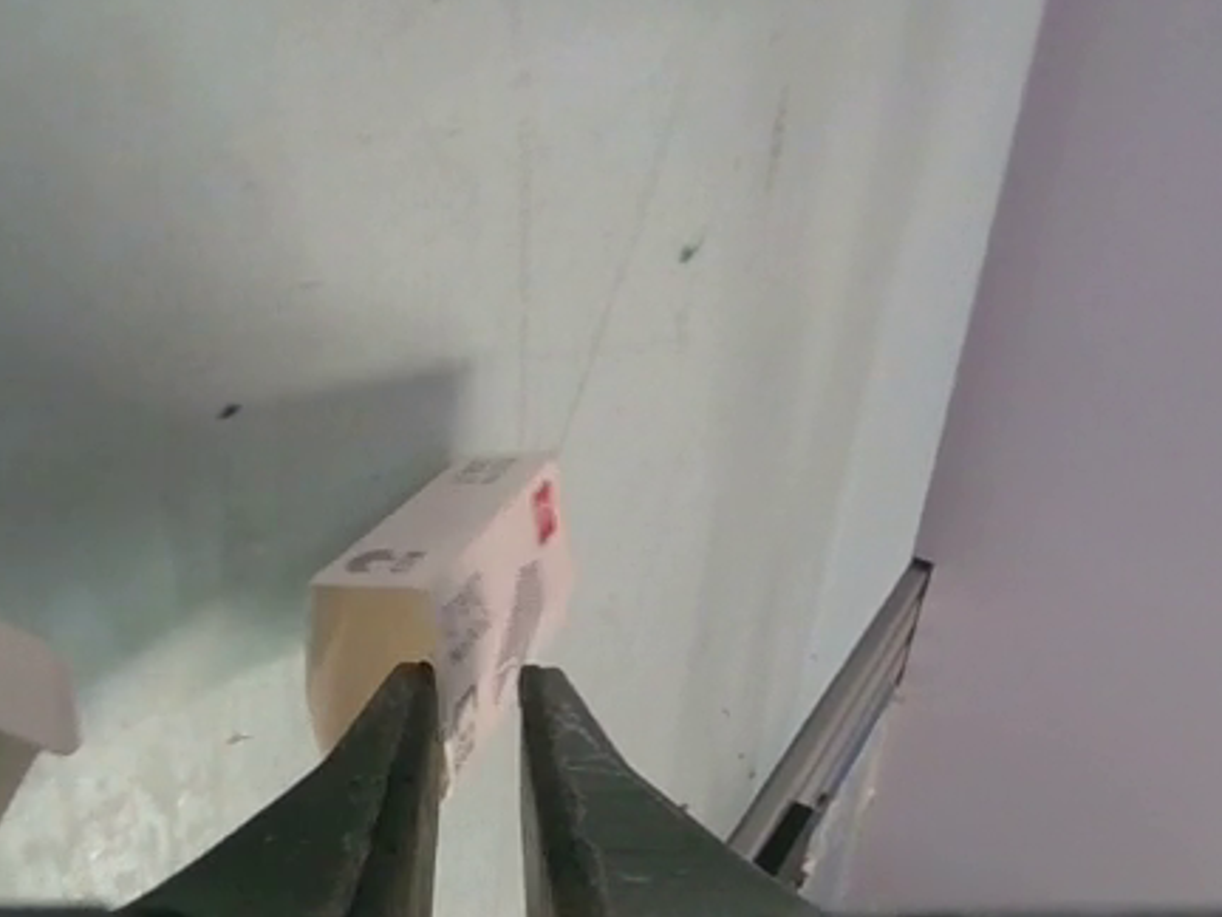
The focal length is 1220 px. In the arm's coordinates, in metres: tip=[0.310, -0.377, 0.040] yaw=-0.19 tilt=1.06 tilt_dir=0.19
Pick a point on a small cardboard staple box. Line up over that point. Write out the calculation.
Small cardboard staple box: at (442, 592)
Spot straight below the gripper: (275, 612)
Gap right in the picture ≈ 0.002 m
Gap up in the picture ≈ 0.010 m
Picture right, in the arm's axes = (cos(yaw), sin(yaw)) = (cos(-0.19), sin(-0.19)) = (0.982, -0.189)
Picture up, in the arm's axes = (-sin(yaw), cos(yaw)) = (0.189, 0.982)
Move = gap right · picture right + gap up · picture up = 0.002 · (0.982, -0.189) + 0.010 · (0.189, 0.982) = (0.004, 0.009) m
Goal = tip + move = (0.310, -0.377) + (0.004, 0.009) = (0.314, -0.368) m
Length of the move = √(0.004² + 0.009²) = 0.010 m
Lined up already (within 0.02 m)? 0.010 < 0.02, so yes
